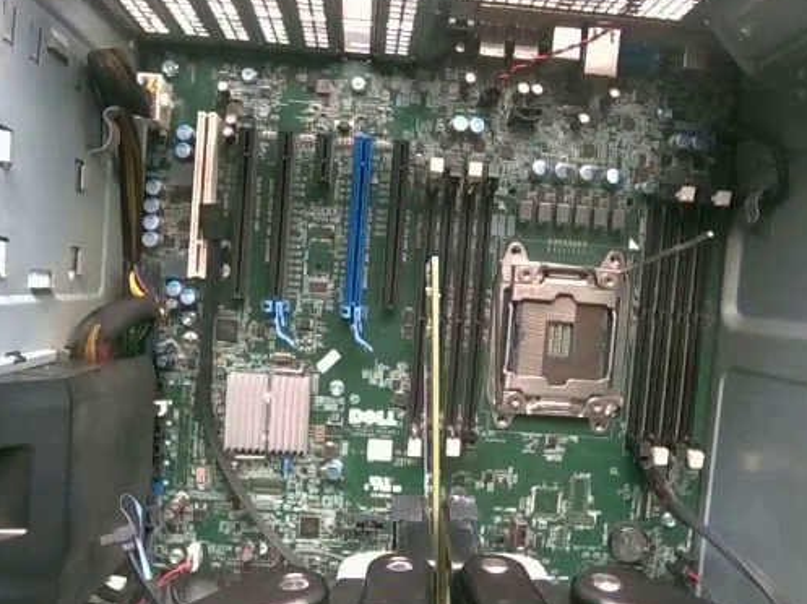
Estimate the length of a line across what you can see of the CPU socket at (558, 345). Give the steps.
True size ≈ 8.3 cm
Opposite edges: (554, 414), (563, 265)
Size in the image = √((563 - 554)² + (414 - 265)²) = 149 px
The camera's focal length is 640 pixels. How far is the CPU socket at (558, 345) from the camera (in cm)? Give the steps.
Distance = focal length · true size / size in the image = 640 · 8.3 / 149 = 35.7 cm
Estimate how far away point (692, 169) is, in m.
0.357
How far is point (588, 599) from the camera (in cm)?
9.8
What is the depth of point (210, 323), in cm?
34.1
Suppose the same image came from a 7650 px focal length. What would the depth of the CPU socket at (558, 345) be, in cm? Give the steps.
Distance = focal length · true size / size in the image = 7650 · 8.3 / 149 = 426.1 cm
